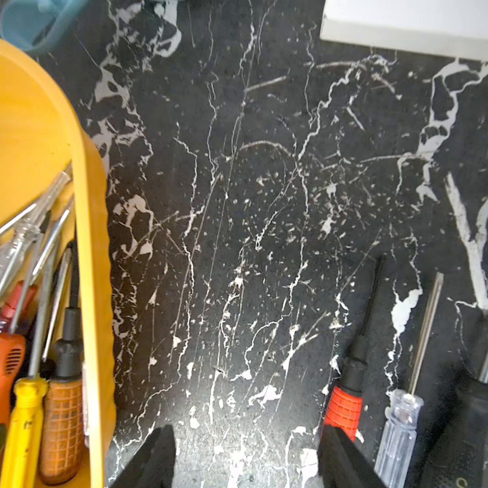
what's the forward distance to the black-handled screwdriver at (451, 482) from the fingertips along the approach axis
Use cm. 3.6 centimetres
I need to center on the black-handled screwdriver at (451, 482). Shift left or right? Right
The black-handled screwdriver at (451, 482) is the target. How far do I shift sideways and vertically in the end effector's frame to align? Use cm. 10.8 centimetres right, then 8.1 centimetres down
